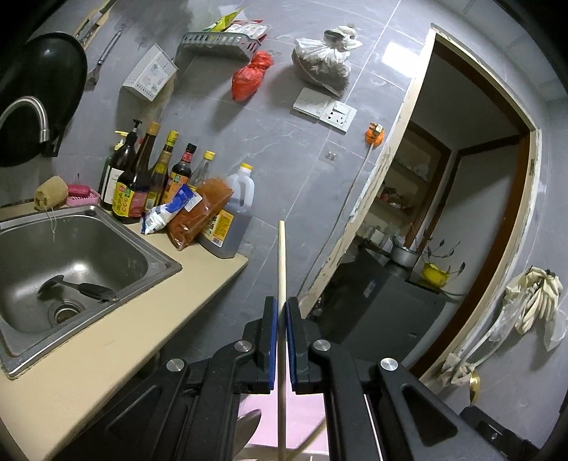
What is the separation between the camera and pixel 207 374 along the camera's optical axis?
0.207 ft

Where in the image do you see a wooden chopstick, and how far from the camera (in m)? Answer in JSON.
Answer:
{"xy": [281, 269], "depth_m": 0.142}

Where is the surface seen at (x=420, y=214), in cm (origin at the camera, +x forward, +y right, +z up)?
(166.6, 125.3, 29.1)

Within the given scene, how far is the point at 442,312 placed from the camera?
0.998 meters

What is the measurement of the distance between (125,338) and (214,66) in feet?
2.656

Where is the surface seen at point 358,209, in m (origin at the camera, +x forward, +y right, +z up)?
(0.594, 0.223, 0.109)

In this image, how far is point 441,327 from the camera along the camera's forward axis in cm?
95.0

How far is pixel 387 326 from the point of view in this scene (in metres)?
1.023

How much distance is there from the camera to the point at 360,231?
71.77 inches

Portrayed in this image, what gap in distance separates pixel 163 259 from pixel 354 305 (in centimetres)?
104.6

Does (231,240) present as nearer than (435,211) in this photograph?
Yes

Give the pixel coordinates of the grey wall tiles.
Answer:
[397, 48]

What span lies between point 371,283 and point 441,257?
68.2cm

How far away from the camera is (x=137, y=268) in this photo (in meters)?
0.406

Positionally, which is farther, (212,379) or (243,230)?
(243,230)

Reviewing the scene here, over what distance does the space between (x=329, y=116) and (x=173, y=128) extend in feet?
1.676

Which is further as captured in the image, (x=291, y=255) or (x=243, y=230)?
(x=291, y=255)

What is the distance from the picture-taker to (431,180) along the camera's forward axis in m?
1.593

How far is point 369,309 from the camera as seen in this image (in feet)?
3.294
